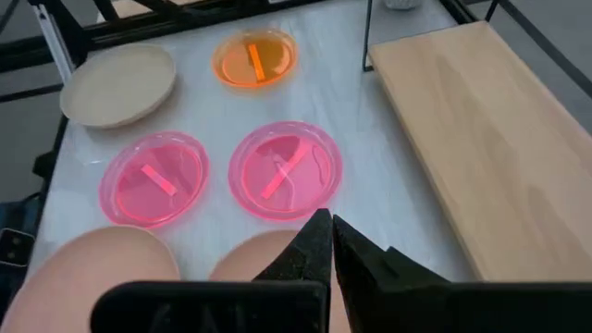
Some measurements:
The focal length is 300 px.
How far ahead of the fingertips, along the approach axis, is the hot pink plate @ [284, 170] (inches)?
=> 11.5 in
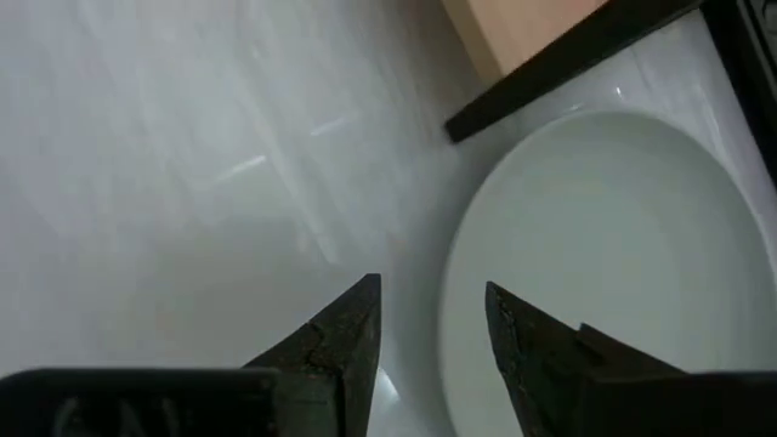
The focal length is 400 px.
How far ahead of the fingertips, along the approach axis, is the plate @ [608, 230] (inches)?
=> 3.6 in
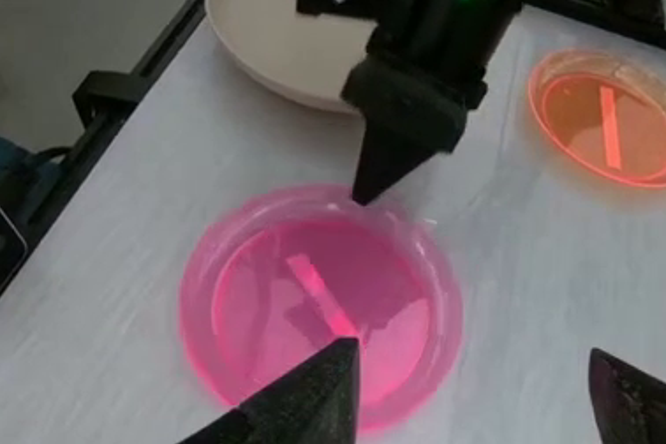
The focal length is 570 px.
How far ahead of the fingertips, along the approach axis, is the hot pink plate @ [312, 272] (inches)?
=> 8.4 in
